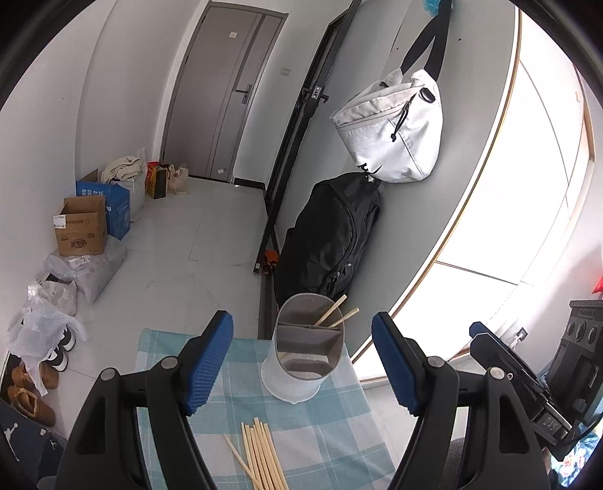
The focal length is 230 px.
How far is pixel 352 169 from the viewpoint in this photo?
760mm

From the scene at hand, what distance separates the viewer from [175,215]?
4.951ft

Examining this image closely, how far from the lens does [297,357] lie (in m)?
0.341

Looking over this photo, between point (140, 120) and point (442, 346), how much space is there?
2519mm

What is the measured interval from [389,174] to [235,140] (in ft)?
7.081

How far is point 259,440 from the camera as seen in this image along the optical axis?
0.933 feet

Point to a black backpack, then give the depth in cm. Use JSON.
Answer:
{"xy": [331, 238], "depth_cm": 54.7}

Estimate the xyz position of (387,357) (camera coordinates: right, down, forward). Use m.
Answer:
(0.037, 0.042, 0.087)

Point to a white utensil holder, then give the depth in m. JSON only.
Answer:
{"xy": [301, 356], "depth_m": 0.354}

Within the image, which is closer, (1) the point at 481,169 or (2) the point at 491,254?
(1) the point at 481,169

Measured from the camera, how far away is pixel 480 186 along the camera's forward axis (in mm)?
348

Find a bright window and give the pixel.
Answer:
(527, 208)

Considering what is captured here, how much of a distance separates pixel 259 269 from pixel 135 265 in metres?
0.699

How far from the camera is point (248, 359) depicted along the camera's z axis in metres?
0.421

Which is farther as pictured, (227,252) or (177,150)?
(177,150)

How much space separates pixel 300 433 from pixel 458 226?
499mm

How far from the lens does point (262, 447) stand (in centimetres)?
27.6

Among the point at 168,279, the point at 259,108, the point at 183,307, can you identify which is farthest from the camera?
the point at 259,108

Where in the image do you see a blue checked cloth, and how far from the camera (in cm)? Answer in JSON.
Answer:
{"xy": [324, 444], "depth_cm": 30.6}

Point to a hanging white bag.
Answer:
(395, 128)

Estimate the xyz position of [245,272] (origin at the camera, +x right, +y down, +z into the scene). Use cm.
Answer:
(-31.1, 8.4, 128.6)

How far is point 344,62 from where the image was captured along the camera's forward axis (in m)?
0.855
